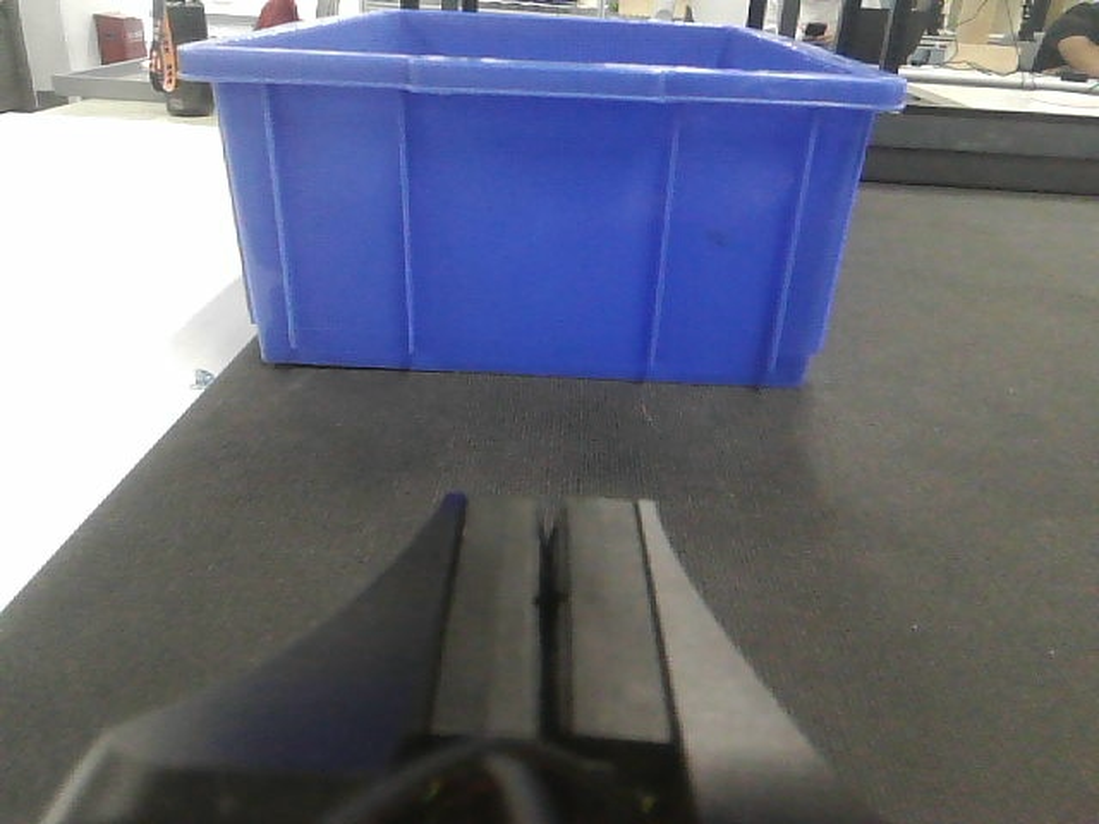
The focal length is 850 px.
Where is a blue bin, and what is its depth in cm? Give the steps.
Position in the image: (531, 224)
Edges: (228, 180), (851, 209)
Apparent size = sqrt((851 - 228)^2 + (209 - 180)^2) = 624 px
Actual size: about 31.9 cm
Distance from the camera = focal length * actual size / apparent size = 850 * 31.9 / 624 = 43.5 cm
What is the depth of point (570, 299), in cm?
45.9
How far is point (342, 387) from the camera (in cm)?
46.4
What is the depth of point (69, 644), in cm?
28.2
